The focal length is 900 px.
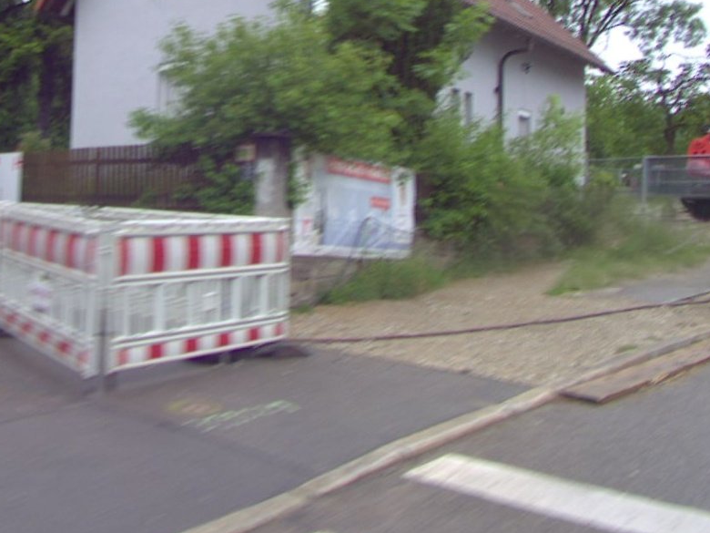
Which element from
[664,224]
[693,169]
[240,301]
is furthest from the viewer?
[693,169]

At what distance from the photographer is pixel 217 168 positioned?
33.8 feet

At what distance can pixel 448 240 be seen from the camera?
46.0ft

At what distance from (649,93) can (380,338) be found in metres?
44.4

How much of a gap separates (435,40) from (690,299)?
4503 millimetres

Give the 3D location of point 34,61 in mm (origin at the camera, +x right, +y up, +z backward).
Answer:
(-7148, 4428, -19244)

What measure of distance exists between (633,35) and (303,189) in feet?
144

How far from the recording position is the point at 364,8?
12.7m

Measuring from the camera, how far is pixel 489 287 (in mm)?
12575

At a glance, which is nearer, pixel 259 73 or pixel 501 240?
pixel 259 73

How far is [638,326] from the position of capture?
32.6 ft

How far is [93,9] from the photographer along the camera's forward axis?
58.0 ft

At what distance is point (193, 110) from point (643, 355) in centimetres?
495

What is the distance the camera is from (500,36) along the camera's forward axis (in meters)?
21.3

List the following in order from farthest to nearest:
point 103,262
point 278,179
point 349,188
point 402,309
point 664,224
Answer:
1. point 664,224
2. point 349,188
3. point 402,309
4. point 278,179
5. point 103,262

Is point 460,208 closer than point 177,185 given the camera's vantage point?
No

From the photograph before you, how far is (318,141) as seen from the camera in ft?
33.4

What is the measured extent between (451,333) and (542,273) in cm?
603

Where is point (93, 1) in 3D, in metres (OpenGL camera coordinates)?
(-5.30, 5.24, -17.69)

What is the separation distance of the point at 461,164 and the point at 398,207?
1971 millimetres

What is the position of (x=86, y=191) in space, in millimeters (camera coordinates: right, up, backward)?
(-3436, 905, -11301)

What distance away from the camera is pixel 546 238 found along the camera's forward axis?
60.2 ft

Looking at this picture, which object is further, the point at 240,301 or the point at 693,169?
the point at 693,169
